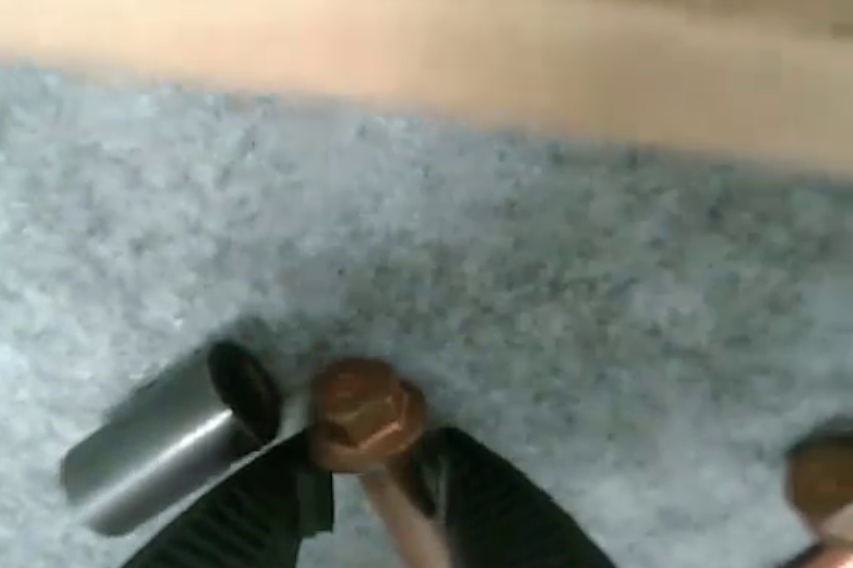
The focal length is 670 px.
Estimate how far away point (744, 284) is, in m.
0.107
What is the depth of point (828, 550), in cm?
12.9
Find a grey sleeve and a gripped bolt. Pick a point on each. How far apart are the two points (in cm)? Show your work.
Grey sleeve: at (172, 438), depth ≈ 10.2 cm
Gripped bolt: at (367, 413), depth ≈ 10.2 cm
Offset across the image ≈ 2.9 cm
Depth offset = 10.2 - 10.2 = 0.0 cm
Distance = √(offset across the image² + depth offset²) = √(2.9² + 0.0²) = 2.9 cm
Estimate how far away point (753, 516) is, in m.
0.128
